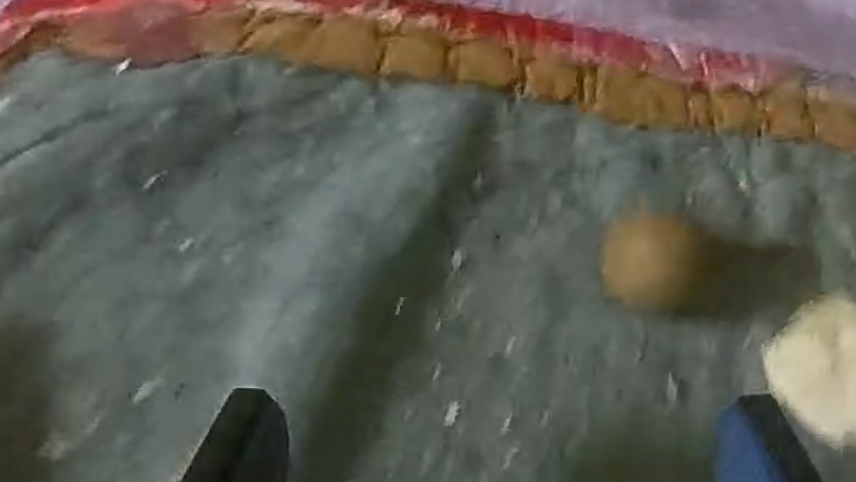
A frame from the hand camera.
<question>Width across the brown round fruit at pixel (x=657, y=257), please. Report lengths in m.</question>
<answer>0.021 metres</answer>
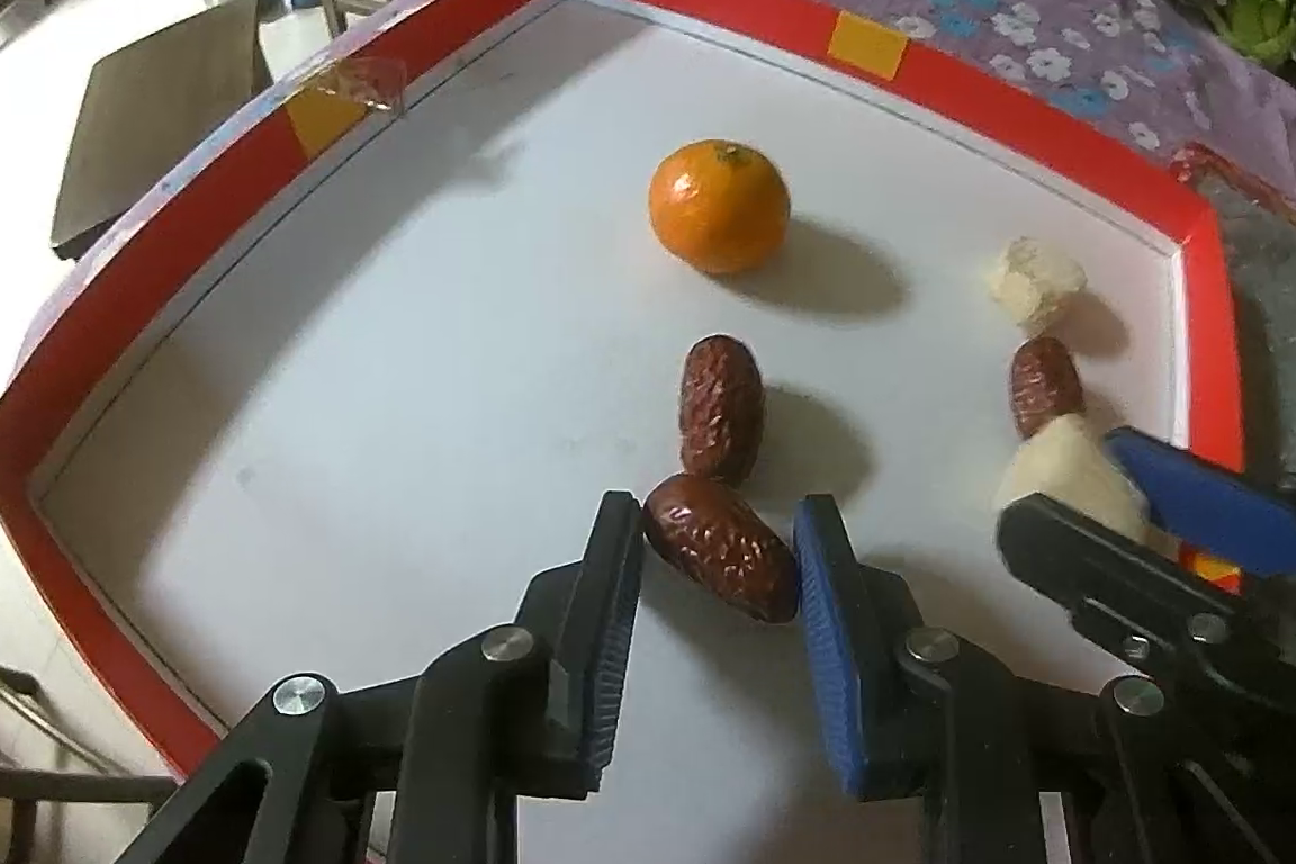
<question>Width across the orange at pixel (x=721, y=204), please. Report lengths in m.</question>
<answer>0.033 metres</answer>
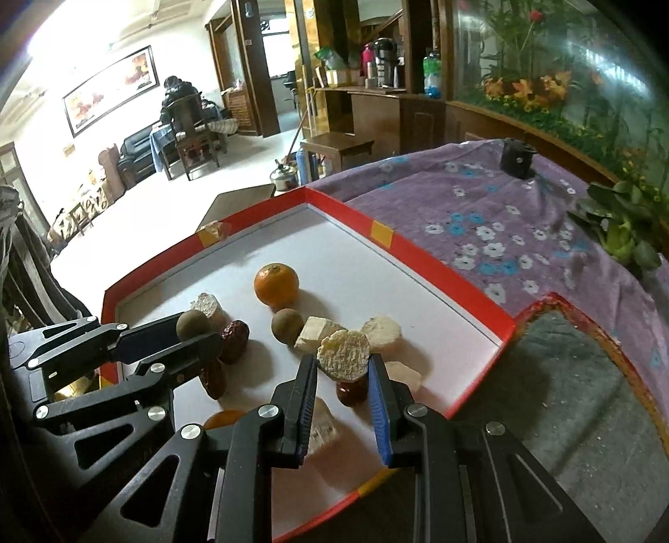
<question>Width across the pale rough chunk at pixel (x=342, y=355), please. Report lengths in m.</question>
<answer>0.024 metres</answer>
